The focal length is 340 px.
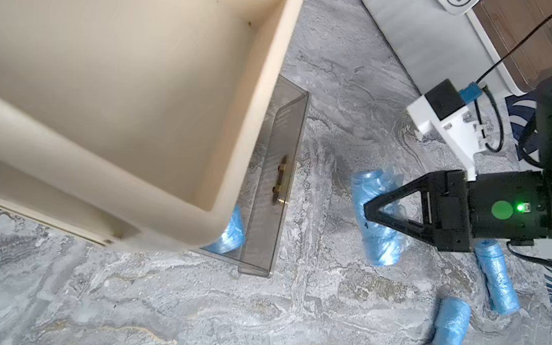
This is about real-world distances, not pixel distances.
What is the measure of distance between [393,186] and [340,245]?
10.2 centimetres

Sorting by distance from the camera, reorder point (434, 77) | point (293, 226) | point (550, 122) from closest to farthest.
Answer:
1. point (550, 122)
2. point (293, 226)
3. point (434, 77)

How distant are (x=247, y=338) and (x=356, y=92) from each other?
1.128 feet

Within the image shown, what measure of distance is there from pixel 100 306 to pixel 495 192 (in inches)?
14.33

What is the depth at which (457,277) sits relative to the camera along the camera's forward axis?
54.1cm

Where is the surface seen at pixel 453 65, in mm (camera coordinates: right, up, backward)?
(261, 147, -511)

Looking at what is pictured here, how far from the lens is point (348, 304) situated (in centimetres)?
42.7

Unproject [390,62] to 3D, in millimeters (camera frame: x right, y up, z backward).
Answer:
(185, 166, -560)

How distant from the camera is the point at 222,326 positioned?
0.347m

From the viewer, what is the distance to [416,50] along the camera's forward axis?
53.6 cm

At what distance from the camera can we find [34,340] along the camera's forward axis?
10.67 inches

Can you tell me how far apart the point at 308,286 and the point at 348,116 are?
0.227 m

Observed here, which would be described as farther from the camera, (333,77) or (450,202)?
(333,77)

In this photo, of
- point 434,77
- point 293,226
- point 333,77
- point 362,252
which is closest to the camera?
point 293,226

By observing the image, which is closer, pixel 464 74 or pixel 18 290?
pixel 18 290

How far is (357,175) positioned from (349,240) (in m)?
0.081

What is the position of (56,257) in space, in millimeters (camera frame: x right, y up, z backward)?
(-188, -68, -289)

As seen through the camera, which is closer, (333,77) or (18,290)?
(18,290)

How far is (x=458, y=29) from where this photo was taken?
1.560 ft

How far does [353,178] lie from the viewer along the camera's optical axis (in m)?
0.460

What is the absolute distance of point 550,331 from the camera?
651mm

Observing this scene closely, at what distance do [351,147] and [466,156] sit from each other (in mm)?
165

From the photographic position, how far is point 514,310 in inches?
22.01
